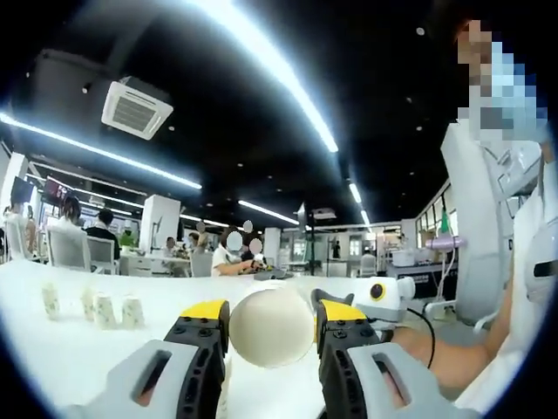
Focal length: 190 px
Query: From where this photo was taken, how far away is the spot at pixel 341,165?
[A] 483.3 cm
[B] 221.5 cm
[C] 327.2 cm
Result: [C] 327.2 cm
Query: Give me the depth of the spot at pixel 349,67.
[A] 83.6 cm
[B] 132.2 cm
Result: [B] 132.2 cm
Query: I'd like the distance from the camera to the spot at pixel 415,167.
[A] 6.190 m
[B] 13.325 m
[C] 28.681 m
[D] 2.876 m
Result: [D] 2.876 m
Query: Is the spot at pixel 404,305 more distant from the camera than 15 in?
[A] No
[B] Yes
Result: [A] No
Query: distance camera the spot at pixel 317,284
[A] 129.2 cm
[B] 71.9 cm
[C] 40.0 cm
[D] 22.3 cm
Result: [A] 129.2 cm
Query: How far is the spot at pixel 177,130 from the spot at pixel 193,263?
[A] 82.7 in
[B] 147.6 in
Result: [A] 82.7 in
